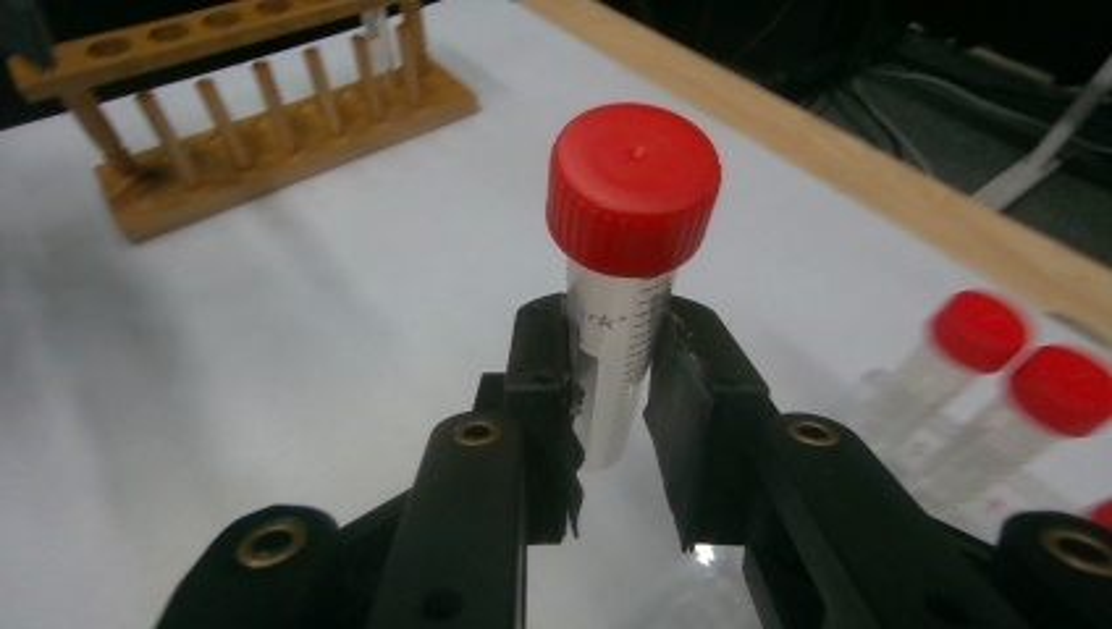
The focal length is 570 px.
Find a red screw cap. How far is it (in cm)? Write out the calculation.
Pixel: (1060, 386)
Opposite edges: (1036, 418), (1095, 359)
Size in pixels = sqrt((1095 - 1036)^2 + (418 - 359)^2) = 83 px
Physical size: about 2.1 cm
Distance = focal length * physical size / size in pixels = 570 * 2.1 / 83 = 14.4 cm
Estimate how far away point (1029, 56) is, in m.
1.647
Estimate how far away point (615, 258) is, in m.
0.066
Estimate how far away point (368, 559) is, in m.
0.064
